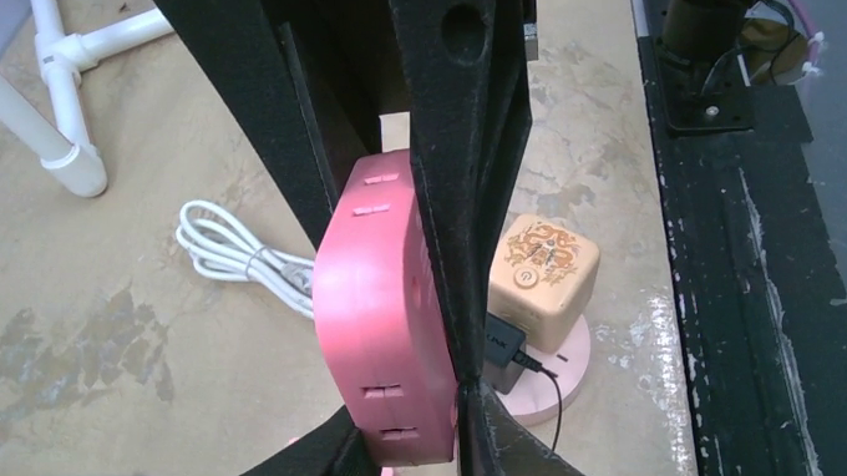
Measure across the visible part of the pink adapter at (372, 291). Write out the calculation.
Actual span ≈ 6.1 cm
Edge pixels: (349, 178), (408, 464)
Span in pixels = sqrt((408 - 349)^2 + (464 - 178)^2) = 292 px
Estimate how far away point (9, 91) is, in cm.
39.4
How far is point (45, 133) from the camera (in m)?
0.426
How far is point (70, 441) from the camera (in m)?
0.381
